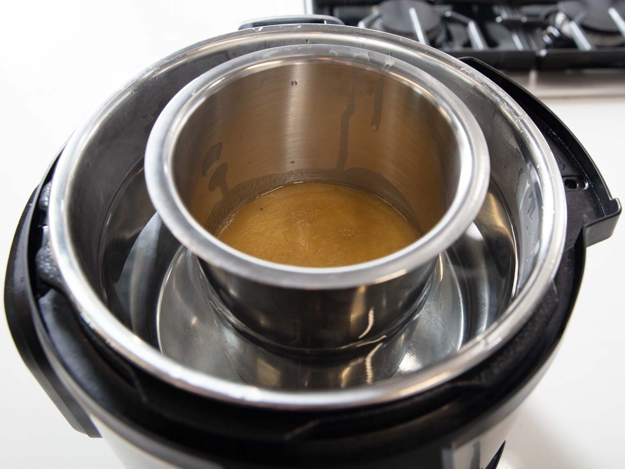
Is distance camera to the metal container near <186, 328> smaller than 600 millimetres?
yes
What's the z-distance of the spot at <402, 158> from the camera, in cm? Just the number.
43.1
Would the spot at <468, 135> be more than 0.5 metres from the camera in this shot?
no
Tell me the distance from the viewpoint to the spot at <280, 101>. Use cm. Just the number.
41.7
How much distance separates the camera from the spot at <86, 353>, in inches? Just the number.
12.0
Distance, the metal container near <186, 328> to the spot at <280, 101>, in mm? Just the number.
131
